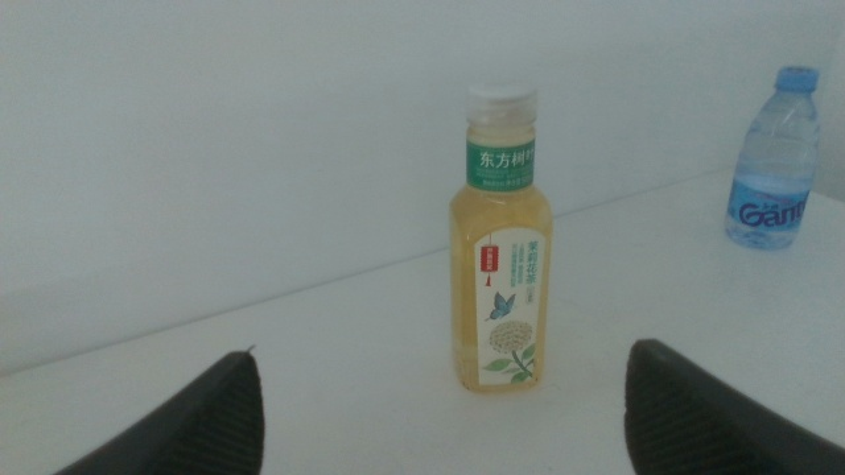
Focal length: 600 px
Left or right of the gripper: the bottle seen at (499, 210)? right
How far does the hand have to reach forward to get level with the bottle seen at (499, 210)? approx. 8.7in
